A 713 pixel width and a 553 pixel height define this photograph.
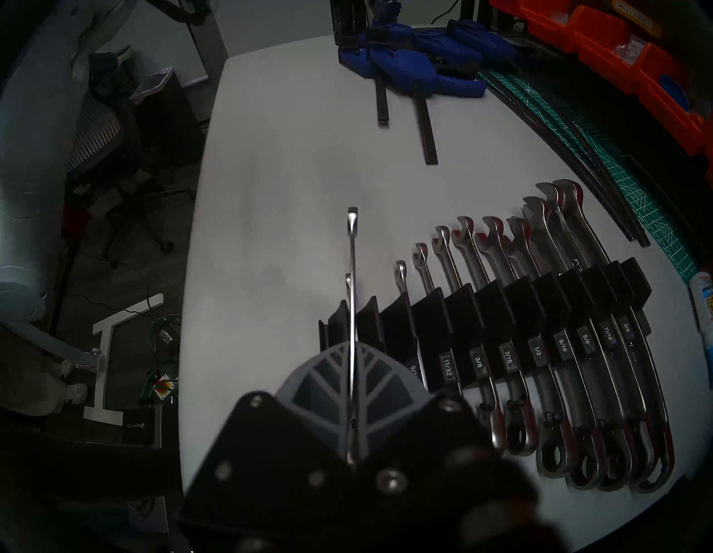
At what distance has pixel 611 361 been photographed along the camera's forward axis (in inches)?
5.56

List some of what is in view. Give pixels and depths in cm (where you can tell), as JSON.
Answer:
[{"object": "black case", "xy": [482, 308], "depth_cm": 15.3}, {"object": "slim chrome wrench", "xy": [352, 247]}]

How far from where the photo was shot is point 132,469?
33.8cm

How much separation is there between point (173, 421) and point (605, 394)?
883mm

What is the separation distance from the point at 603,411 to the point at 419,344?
0.124 meters

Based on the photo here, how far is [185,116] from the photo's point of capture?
161.8 centimetres

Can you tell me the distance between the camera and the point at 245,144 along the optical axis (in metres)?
0.320

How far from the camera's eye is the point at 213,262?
230 mm

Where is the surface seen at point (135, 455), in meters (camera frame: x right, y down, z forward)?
(-0.364, 0.304, 0.368)

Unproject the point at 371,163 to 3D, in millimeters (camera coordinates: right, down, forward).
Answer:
(21, -116, 278)

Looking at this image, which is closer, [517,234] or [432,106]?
[517,234]

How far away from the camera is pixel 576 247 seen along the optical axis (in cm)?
17.7

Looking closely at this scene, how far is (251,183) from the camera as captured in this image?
27.9cm

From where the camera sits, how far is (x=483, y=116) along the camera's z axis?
311 mm

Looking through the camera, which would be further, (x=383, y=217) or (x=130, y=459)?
(x=130, y=459)

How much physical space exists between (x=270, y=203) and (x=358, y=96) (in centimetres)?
22.3

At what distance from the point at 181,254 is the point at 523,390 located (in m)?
1.607

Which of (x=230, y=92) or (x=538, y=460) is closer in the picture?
(x=538, y=460)
